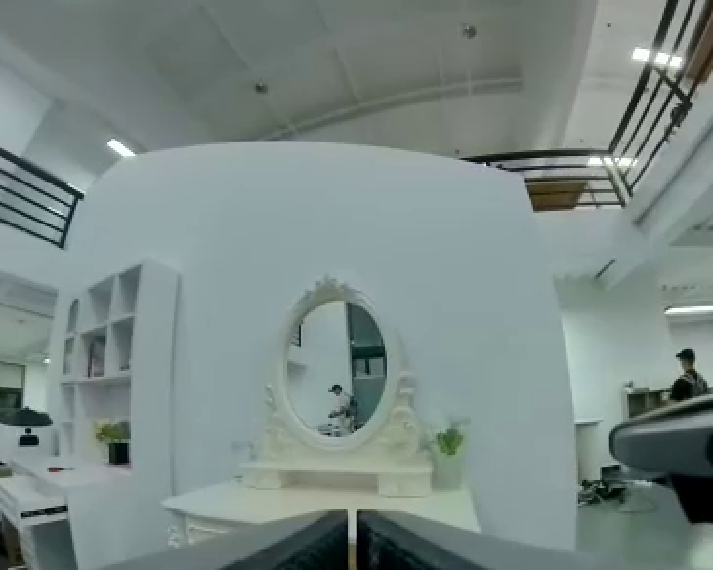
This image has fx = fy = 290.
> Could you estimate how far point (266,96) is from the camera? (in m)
4.53 m.
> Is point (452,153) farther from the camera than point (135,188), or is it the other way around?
Point (452,153).
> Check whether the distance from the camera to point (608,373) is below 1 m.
Nope.
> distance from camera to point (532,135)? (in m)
4.92 m.
